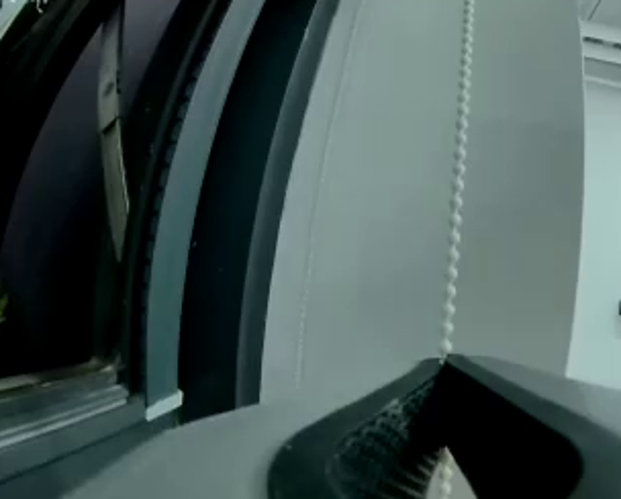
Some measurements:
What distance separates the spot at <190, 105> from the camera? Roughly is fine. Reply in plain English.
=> Seen from the camera, the spot at <190, 105> lies at a depth of 19 cm.
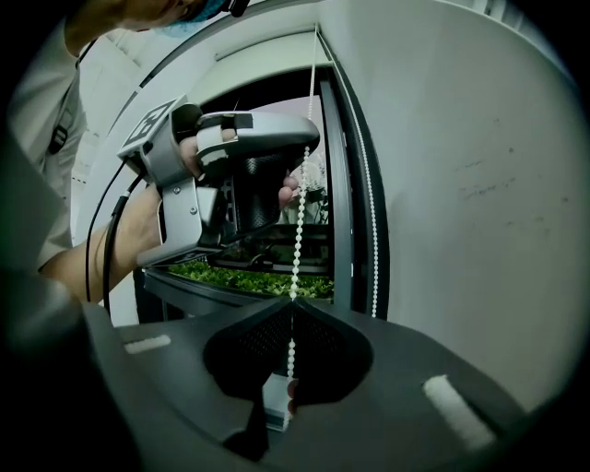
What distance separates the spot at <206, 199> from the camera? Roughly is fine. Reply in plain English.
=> Seen from the camera, the spot at <206, 199> lies at a depth of 8 cm.
